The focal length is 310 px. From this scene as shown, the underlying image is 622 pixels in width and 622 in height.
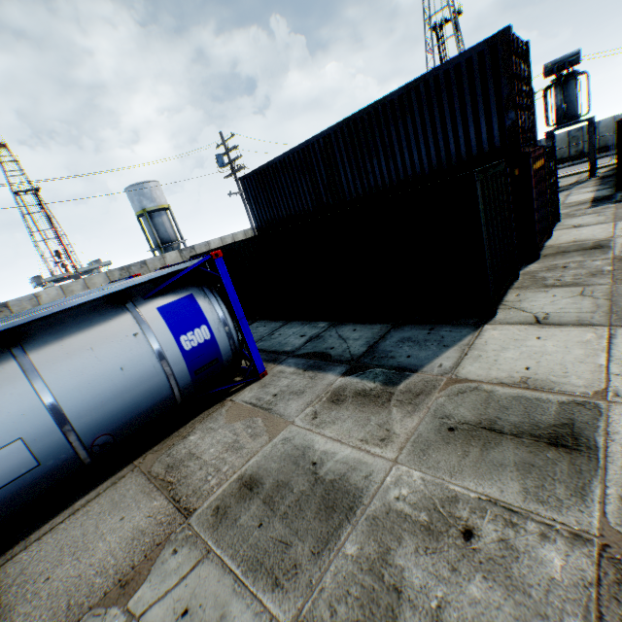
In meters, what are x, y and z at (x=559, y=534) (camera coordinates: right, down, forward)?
(2.15, 1.93, 2.69)

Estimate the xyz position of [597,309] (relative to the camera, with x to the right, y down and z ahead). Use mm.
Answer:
(5306, -27, 5766)

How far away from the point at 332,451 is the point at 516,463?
7.23ft

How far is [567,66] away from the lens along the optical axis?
1842 centimetres

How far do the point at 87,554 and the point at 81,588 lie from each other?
0.48m

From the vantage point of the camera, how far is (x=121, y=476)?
17.4ft

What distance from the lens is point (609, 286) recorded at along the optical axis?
21.1 feet

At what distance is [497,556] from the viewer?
8.78 feet

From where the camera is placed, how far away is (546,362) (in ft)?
15.8

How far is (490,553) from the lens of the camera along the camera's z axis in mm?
2709

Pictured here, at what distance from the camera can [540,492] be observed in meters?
3.06

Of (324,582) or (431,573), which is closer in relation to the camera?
(431,573)

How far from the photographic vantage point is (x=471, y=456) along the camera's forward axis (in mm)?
3662

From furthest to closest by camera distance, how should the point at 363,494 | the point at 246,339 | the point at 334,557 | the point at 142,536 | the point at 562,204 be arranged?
the point at 562,204, the point at 246,339, the point at 142,536, the point at 363,494, the point at 334,557

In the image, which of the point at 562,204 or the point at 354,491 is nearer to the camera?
the point at 354,491

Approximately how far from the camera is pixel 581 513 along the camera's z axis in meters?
2.79

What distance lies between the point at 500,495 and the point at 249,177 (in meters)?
16.2

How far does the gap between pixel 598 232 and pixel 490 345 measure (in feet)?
25.3

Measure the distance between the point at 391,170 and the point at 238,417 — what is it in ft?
31.7

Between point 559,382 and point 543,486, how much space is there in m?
1.85

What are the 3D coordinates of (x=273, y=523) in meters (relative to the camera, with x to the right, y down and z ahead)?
(-0.43, 2.47, 3.61)

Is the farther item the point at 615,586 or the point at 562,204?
the point at 562,204

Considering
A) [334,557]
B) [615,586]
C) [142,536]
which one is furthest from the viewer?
[142,536]
